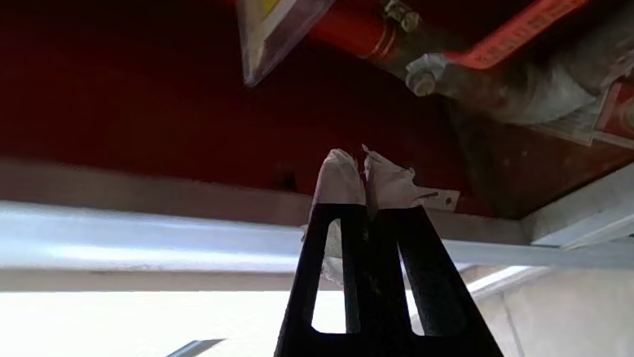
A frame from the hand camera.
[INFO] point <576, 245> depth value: 36.2 centimeters
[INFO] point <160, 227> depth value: 22.2 centimeters
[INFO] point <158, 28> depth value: 29.8 centimeters
